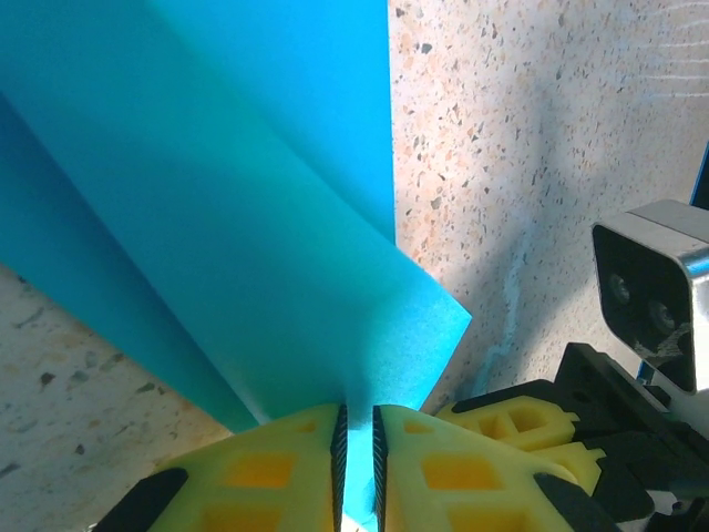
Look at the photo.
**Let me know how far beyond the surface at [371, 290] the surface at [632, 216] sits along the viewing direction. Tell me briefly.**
by 3.7cm

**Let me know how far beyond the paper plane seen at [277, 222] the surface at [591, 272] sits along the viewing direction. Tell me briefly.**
by 18.1cm

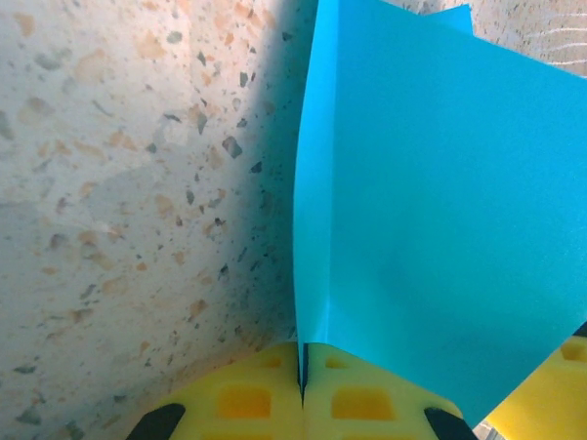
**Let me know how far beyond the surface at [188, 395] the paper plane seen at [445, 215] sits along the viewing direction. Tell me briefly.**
by 2.3cm

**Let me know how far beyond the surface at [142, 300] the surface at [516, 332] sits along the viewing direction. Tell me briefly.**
by 2.6cm

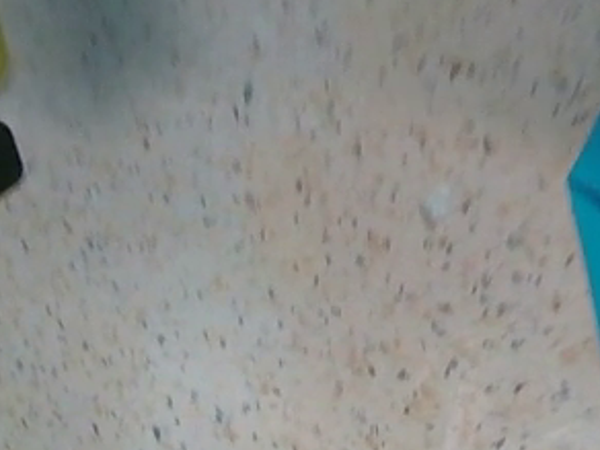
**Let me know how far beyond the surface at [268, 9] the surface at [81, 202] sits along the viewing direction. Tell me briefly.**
by 5.1cm

